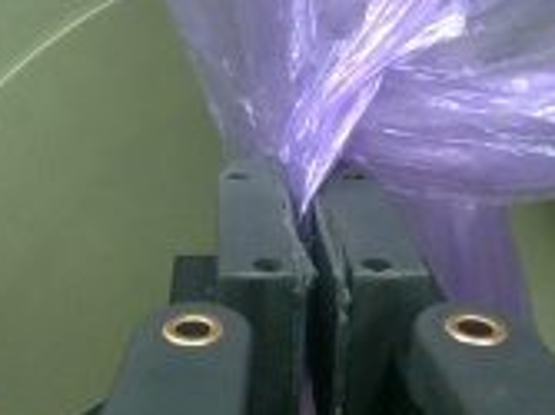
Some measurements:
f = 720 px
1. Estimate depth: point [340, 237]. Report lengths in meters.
About 0.091 meters
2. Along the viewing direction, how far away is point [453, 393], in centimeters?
About 6.8 centimeters
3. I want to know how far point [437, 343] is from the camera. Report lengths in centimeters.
About 7.4 centimeters
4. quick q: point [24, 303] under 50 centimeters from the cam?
Yes
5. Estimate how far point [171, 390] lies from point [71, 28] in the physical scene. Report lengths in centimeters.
About 18.8 centimeters
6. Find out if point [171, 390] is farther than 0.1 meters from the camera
No
